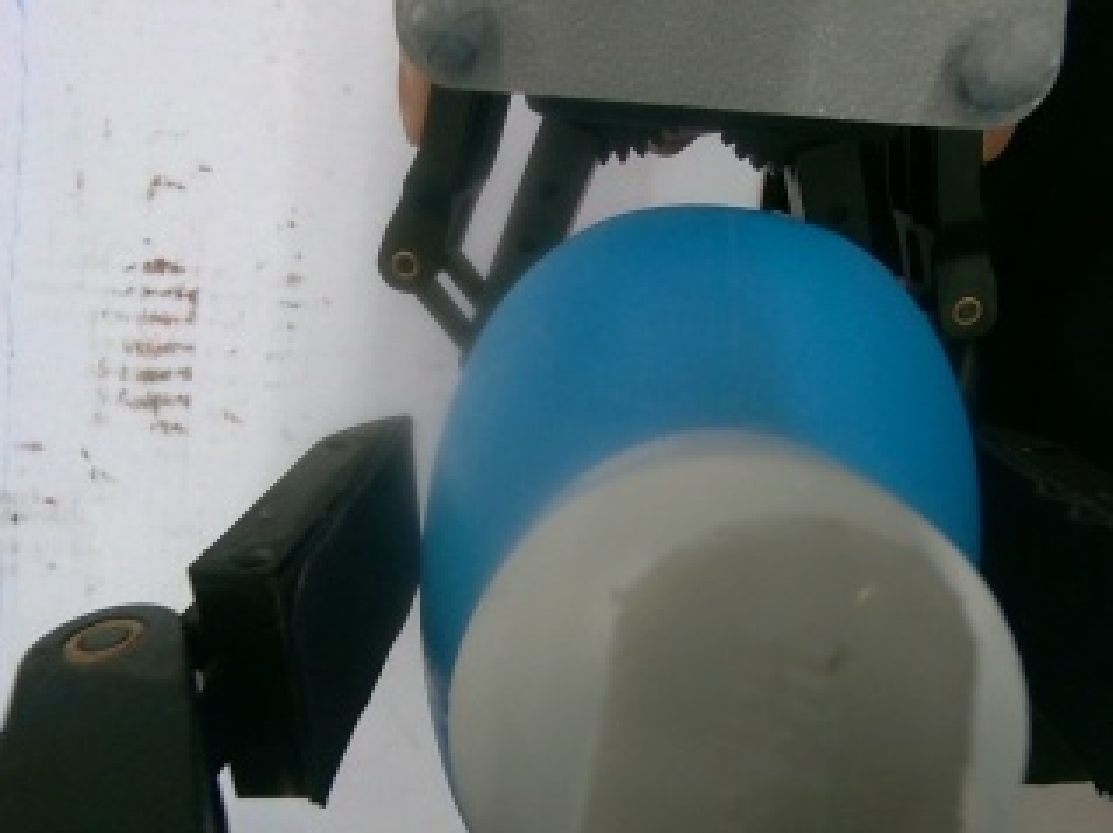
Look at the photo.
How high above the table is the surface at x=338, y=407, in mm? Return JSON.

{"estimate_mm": 0}

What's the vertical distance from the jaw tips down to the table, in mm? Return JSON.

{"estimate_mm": 206}

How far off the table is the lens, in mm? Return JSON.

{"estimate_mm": 318}

